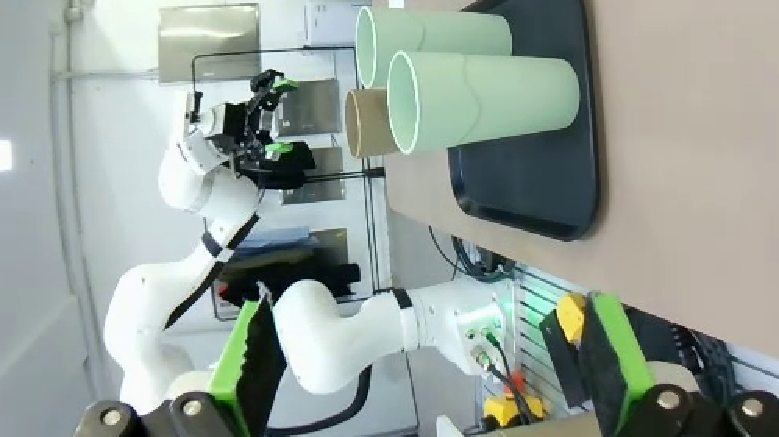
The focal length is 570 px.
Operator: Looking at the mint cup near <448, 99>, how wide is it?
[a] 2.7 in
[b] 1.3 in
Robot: [a]
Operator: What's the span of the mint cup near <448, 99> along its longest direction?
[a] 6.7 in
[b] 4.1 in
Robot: [a]
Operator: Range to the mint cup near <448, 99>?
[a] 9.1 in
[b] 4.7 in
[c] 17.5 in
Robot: [c]
